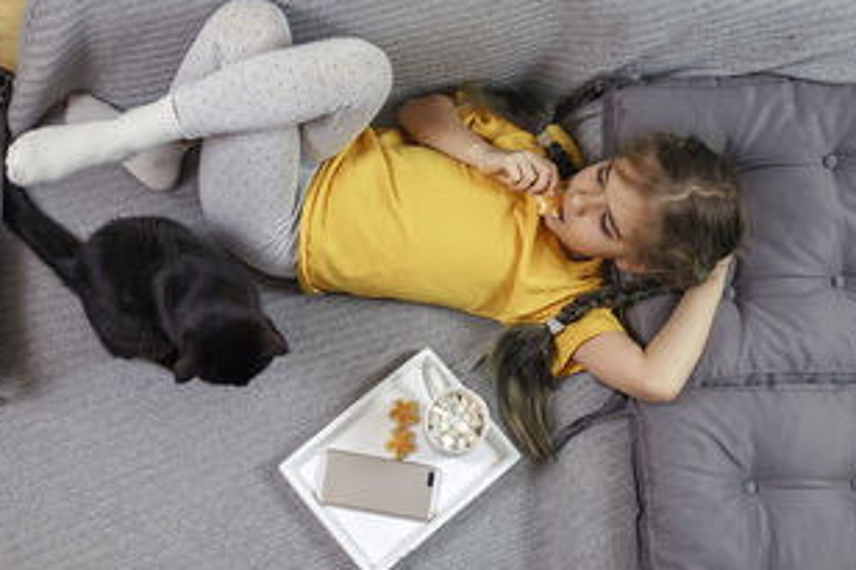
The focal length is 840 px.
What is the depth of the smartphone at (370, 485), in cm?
148.0
